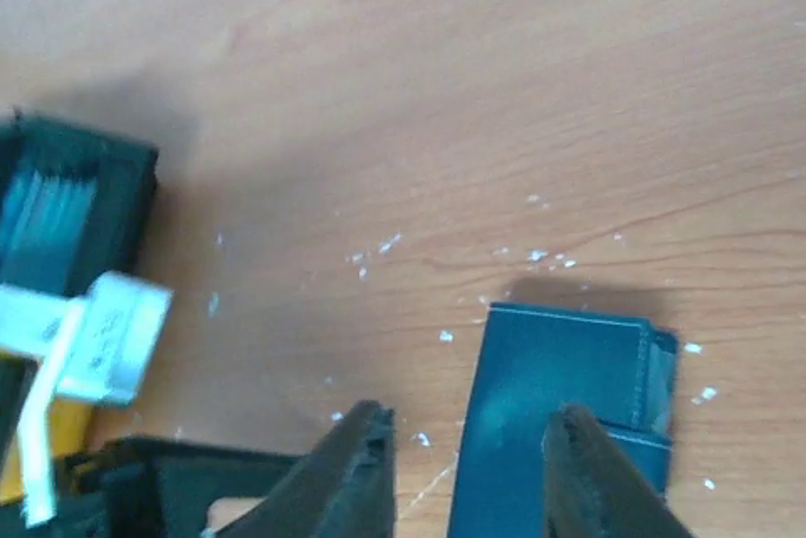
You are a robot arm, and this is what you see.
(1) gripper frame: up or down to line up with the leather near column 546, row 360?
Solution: down
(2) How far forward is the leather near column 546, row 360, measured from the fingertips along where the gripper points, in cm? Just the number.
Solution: 13.4
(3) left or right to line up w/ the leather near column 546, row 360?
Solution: right
